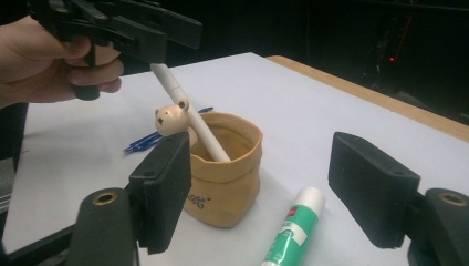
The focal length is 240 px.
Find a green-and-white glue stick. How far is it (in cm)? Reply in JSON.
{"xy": [293, 227], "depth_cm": 18.6}
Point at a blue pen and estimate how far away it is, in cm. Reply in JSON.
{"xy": [144, 140], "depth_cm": 30.8}
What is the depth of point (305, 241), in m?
0.181
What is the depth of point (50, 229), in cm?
21.0
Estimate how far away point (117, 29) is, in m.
0.172
